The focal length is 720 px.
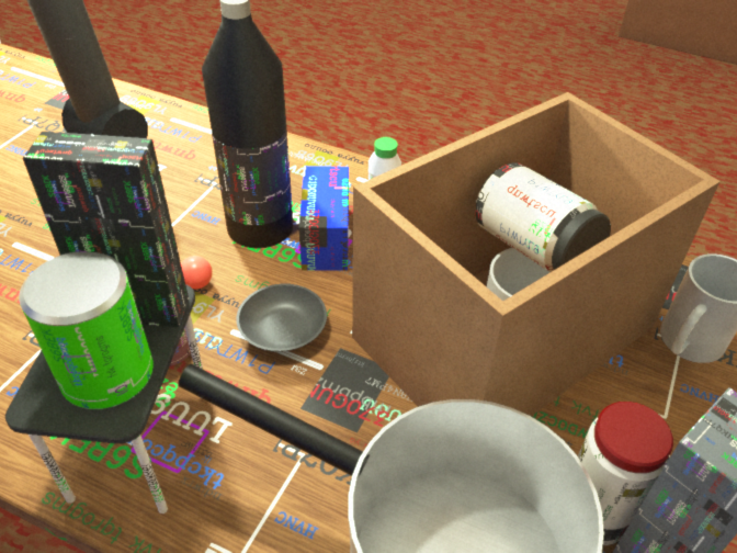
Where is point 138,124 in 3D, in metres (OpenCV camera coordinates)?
(-0.294, -0.195, 0.932)

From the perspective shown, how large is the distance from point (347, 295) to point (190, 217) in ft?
0.836

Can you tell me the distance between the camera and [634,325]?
0.798 meters

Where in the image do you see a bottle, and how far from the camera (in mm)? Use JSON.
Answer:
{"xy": [249, 130], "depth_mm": 806}

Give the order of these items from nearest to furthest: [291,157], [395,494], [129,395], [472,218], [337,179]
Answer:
[129,395], [395,494], [472,218], [337,179], [291,157]

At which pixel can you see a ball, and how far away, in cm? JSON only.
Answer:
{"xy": [196, 271], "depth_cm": 85.3}

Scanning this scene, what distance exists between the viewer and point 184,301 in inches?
25.78

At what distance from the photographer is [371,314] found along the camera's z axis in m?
0.761

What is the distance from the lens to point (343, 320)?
848 mm

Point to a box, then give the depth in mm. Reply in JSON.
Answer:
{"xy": [112, 213], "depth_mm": 553}

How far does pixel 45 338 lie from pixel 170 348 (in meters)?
0.124

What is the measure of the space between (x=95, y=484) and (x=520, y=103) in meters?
2.405

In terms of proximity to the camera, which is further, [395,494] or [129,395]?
[395,494]

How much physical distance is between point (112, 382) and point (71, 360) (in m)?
0.039

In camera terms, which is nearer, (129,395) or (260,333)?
(129,395)

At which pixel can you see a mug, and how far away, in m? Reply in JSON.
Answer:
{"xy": [707, 309], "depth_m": 0.760}

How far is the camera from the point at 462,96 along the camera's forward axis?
2.798 metres

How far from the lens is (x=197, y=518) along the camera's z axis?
67.3cm

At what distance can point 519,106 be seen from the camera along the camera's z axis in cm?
275.3

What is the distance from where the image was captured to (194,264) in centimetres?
85.4

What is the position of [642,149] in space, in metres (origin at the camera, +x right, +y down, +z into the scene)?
(0.286, -0.133, 0.741)
